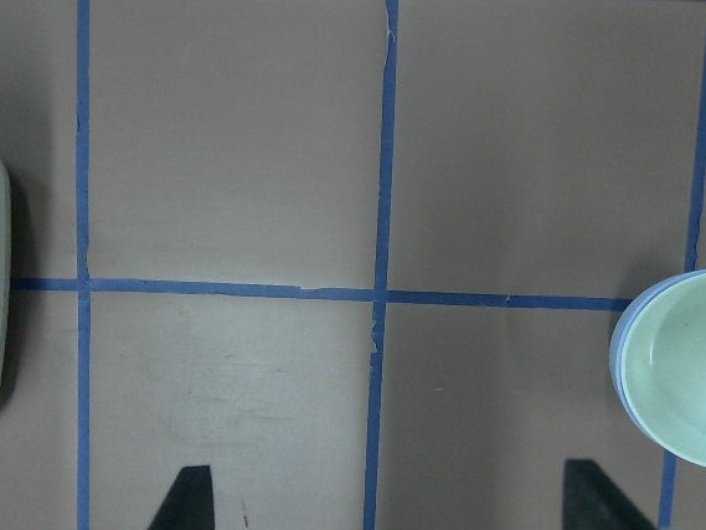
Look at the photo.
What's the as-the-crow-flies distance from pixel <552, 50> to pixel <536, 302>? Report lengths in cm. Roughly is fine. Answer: About 20 cm
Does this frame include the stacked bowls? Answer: Yep
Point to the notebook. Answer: Not visible
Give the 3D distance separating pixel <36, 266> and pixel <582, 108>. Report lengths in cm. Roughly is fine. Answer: About 45 cm
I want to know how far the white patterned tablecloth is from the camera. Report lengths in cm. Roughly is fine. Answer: White patterned tablecloth not found
